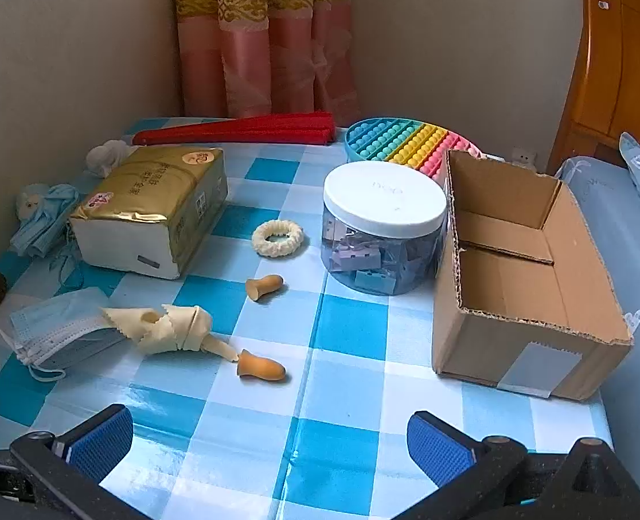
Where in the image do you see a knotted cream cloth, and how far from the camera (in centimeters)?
(172, 329), 26.5 centimeters

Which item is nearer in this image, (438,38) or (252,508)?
(252,508)

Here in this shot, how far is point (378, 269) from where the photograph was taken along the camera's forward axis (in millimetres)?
333

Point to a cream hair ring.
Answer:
(278, 238)

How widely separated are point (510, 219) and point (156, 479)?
41.6cm

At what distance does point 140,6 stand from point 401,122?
446 mm

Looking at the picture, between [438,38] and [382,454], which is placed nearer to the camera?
[382,454]

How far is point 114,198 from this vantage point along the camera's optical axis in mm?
326

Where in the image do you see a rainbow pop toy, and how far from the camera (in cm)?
(407, 140), 57.2 cm

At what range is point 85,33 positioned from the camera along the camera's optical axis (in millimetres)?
432

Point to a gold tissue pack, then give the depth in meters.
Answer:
[149,206], 0.317 meters

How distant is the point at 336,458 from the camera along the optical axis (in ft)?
0.759

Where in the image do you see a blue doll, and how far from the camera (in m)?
[43, 215], 0.350 m

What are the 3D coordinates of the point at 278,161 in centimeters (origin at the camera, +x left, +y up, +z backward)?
(4.9, 12.3, -52.1)

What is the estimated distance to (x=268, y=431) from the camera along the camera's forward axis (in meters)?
0.241

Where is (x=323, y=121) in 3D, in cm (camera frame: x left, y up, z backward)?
(-0.8, 19.1, -56.8)

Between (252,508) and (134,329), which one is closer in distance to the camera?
(252,508)

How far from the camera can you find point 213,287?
33.8 cm

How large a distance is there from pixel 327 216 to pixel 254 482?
8.07 inches

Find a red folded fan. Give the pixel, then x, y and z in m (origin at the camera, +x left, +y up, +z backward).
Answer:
(241, 129), at (0.103, 0.180, -0.558)

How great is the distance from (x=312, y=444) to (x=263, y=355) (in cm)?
7.5

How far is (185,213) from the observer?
335 mm

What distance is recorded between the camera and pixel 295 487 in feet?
0.705
